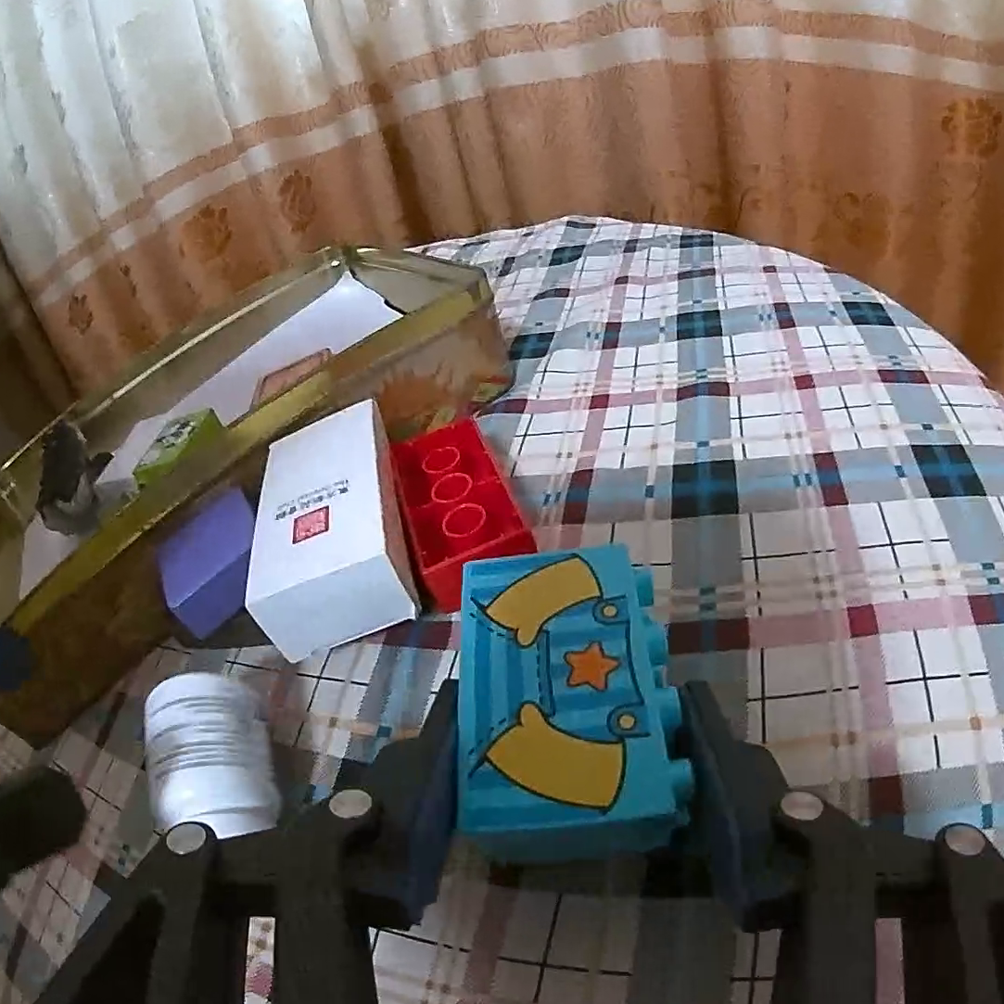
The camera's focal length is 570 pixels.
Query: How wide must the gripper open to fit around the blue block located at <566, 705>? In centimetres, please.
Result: 4.1
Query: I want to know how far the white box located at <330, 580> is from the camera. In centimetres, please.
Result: 12.6
